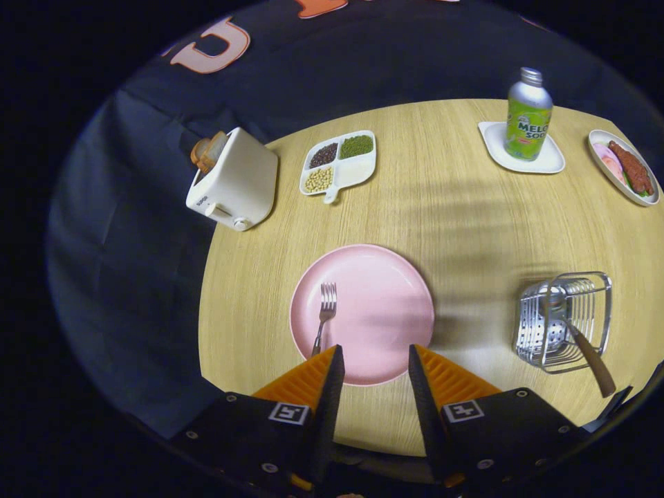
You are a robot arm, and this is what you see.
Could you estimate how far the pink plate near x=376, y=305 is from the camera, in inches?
approx. 11.3 inches
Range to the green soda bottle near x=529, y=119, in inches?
approx. 5.9 inches
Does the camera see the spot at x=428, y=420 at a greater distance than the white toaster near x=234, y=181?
no
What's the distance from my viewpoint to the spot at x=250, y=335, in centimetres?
approx. 40.2 centimetres
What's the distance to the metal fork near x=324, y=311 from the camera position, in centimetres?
approx. 31.8 centimetres
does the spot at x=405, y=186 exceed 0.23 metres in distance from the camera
yes
